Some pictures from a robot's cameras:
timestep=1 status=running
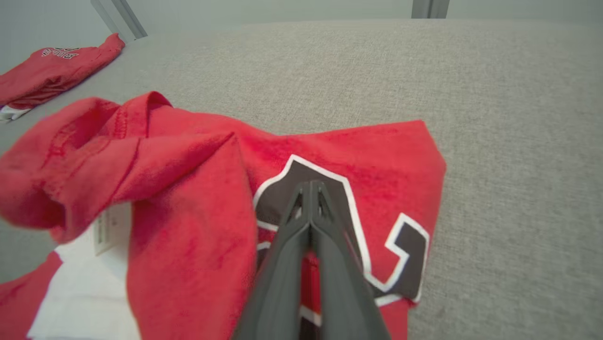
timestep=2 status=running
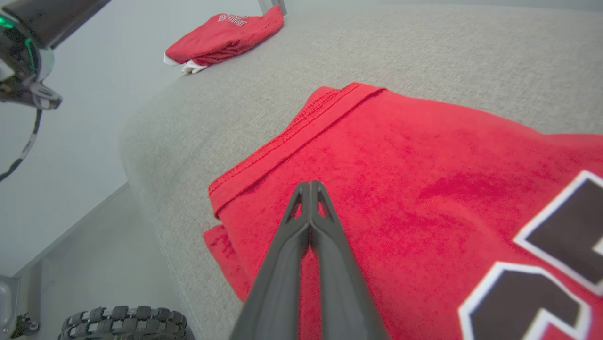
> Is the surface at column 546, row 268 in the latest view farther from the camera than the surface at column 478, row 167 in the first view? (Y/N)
N.
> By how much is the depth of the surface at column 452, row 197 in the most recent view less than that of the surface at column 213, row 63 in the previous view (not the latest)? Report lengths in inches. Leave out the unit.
6.7
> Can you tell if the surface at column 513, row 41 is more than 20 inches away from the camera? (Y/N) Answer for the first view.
N.
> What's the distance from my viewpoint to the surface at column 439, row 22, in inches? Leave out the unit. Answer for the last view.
10.5
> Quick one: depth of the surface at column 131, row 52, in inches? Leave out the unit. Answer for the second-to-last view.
15.5
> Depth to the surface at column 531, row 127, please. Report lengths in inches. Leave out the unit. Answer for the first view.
5.3
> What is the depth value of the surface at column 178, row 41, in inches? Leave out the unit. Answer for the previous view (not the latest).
14.5
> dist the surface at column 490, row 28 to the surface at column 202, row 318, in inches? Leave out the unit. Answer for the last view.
14.5
